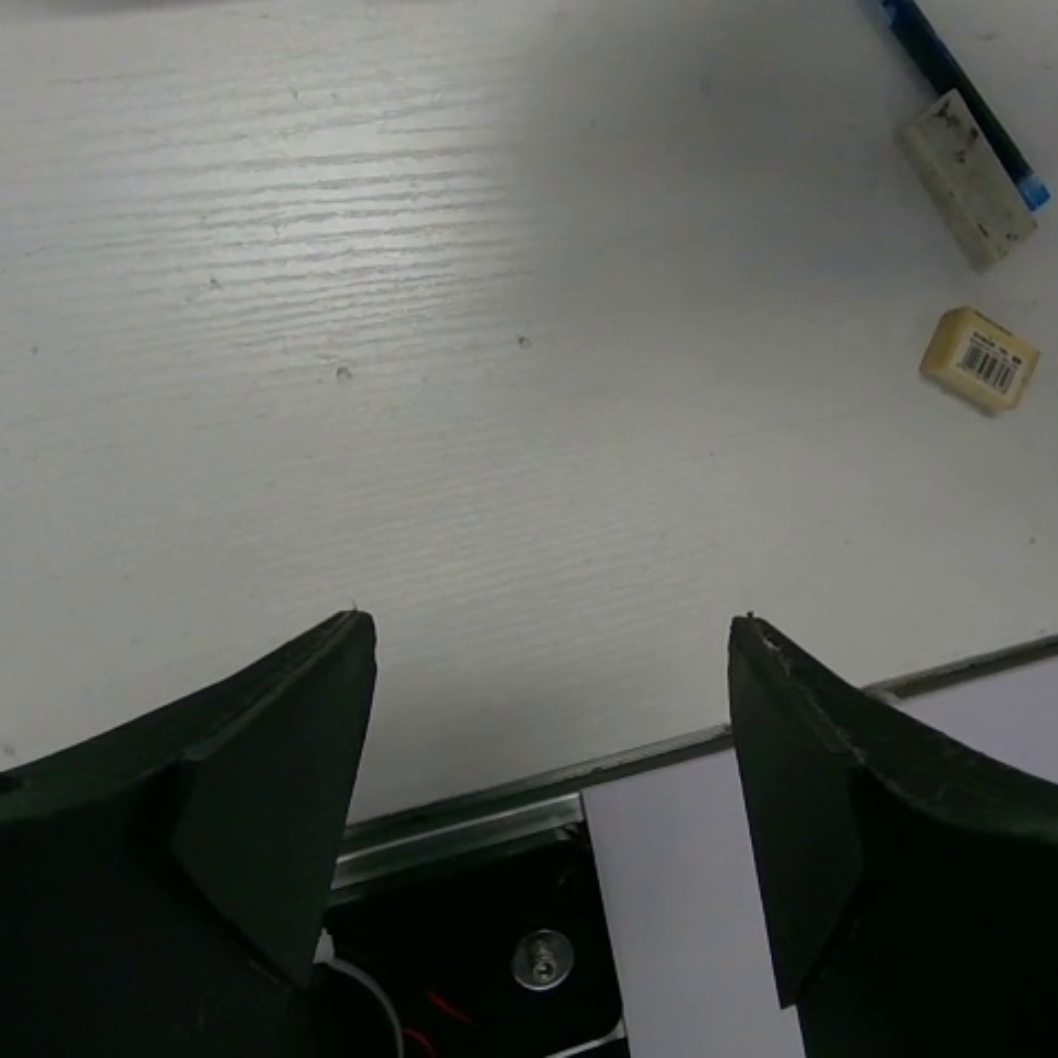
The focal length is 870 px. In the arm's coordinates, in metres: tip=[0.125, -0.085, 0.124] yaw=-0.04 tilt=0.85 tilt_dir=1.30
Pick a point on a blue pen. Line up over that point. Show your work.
Blue pen: pixel (935, 65)
Where the gripper would land: (465, 569)
Gap right in the image ≈ 0.151 m
Gap up in the image ≈ 0.162 m
Image right, in the arm's axes = (cos(yaw), sin(yaw)) = (cos(-0.04), sin(-0.04)) = (0.999, -0.040)
Image up, in the arm's axes = (-sin(yaw), cos(yaw)) = (0.040, 0.999)
Move = gap right × image right + gap up × image up = 0.151 × (0.999, -0.040) + 0.162 × (0.040, 0.999) = (0.157, 0.156) m
Target = tip + move = (0.125, -0.085) + (0.157, 0.156) = (0.282, 0.071) m
Distance to move = √(0.157² + 0.156²) = 0.221 m
Lined up already (within 0.02 m)? 0.221 ≥ 0.02, so no
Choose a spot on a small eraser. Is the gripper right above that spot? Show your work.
Small eraser: pixel (964, 177)
Where the gripper would land: (465, 569)
Gap right in the image ≈ 0.159 m
Gap up in the image ≈ 0.125 m
Image right, in the arm's axes = (cos(yaw), sin(yaw)) = (cos(-0.04), sin(-0.04)) = (0.999, -0.040)
Image up, in the arm's axes = (-sin(yaw), cos(yaw)) = (0.040, 0.999)
Move = gap right × image right + gap up × image up = 0.159 × (0.999, -0.040) + 0.125 × (0.040, 0.999) = (0.164, 0.119) m
Target = tip + move = (0.125, -0.085) + (0.164, 0.119) = (0.289, 0.034) m
Distance to move = √(0.164² + 0.119²) = 0.203 m
Lined up (within 0.02 m)? 0.203 ≥ 0.02, so no
